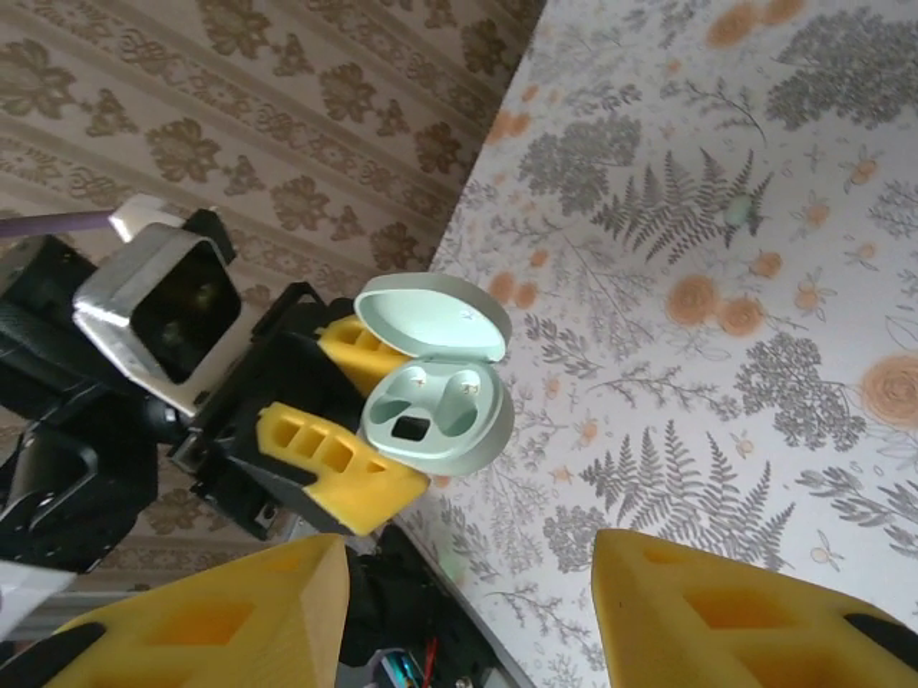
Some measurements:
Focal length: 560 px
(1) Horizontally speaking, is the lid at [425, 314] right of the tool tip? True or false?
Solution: false
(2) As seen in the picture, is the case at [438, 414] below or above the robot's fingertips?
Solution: In the picture, the case at [438, 414] is above the robot's fingertips.
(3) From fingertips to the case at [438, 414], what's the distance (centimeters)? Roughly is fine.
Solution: About 9 centimeters from the case at [438, 414].
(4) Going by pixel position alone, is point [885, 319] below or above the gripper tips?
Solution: Point [885, 319] appears above the gripper tips in the photo.
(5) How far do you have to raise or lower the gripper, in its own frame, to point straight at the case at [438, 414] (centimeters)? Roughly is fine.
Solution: It's 3 centimeters down.
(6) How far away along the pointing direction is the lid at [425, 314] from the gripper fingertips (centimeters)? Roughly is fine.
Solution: Roughly 11 centimeters.
